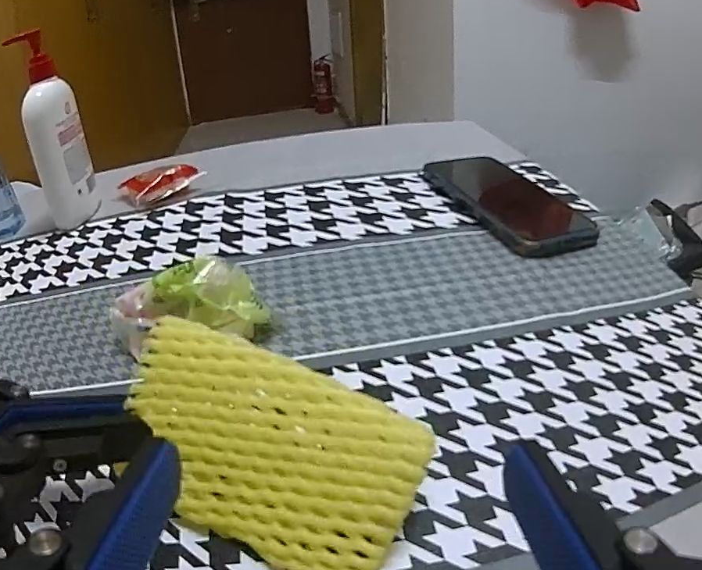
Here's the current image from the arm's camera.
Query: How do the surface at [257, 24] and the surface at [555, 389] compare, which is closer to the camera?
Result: the surface at [555, 389]
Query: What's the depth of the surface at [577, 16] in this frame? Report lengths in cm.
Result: ~117.7 cm
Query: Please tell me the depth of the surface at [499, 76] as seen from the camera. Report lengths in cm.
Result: ~127.4 cm
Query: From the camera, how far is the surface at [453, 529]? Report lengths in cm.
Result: ~15.9 cm
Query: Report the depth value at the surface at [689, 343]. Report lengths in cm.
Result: ~23.1 cm
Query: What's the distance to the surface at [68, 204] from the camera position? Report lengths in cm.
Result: ~39.2 cm
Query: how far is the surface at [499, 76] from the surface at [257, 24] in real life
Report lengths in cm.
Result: ~278.1 cm
